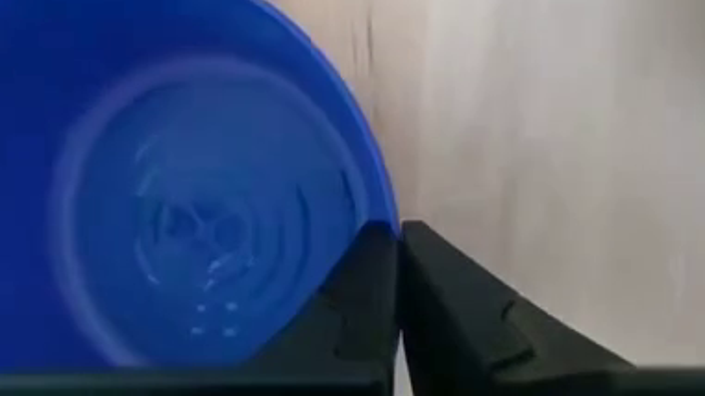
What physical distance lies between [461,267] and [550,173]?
81mm

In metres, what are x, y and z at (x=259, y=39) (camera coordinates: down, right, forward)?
(-0.035, -0.020, 0.129)

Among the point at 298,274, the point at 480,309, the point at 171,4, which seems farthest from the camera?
the point at 298,274

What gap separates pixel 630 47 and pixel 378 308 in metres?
0.116

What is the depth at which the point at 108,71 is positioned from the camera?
13.7 cm

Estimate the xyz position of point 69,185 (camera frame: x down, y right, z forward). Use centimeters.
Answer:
(-0.3, -7.0, 14.6)

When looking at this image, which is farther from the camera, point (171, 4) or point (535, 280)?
point (535, 280)

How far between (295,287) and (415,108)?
0.190ft

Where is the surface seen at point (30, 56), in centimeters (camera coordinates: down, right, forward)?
(-3.1, -7.1, 12.8)

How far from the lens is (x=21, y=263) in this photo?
14.0cm

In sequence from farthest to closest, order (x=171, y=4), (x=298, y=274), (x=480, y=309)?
1. (x=298, y=274)
2. (x=171, y=4)
3. (x=480, y=309)

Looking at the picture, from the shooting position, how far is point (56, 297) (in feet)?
0.475

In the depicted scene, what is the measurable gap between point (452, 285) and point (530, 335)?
0.015 metres

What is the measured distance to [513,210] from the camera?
158mm

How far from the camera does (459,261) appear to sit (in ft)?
0.290

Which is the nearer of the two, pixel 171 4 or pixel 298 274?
pixel 171 4

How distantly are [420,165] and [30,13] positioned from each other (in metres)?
0.100

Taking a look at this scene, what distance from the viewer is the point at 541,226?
157 millimetres

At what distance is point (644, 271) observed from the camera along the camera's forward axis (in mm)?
153

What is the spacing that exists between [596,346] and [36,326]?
0.407ft

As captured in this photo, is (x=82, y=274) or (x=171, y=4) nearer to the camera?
(x=171, y=4)

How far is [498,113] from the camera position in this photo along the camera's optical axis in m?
0.159

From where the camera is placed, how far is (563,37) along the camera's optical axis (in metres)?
0.155
